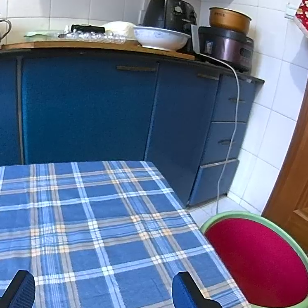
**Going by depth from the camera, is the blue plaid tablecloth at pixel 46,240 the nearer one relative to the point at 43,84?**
Yes.

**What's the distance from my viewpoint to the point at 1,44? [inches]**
35.4

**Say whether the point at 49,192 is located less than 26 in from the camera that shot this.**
Yes.

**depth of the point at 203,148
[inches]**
49.4

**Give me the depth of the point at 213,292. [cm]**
27.8

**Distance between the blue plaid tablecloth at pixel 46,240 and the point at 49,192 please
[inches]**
4.9

